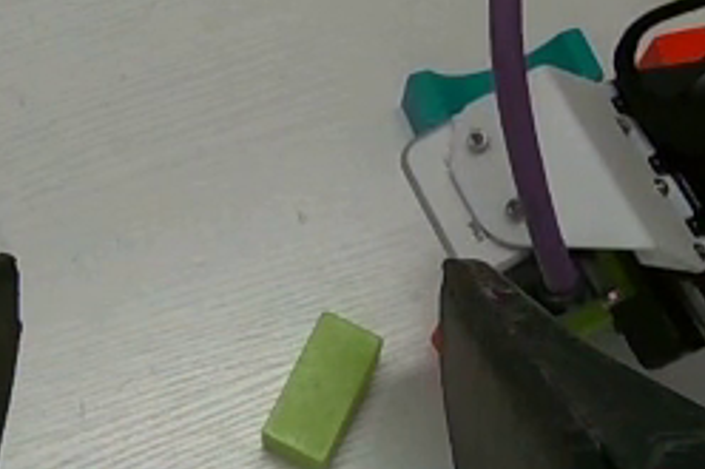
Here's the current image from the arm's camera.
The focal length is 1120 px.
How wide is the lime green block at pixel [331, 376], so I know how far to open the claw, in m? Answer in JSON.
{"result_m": 0.025}

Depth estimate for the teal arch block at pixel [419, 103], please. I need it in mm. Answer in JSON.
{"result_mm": 442}

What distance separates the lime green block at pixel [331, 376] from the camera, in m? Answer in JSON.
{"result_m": 0.391}

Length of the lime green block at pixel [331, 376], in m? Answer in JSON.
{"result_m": 0.052}

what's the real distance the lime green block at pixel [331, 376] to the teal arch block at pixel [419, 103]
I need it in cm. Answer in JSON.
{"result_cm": 11.6}

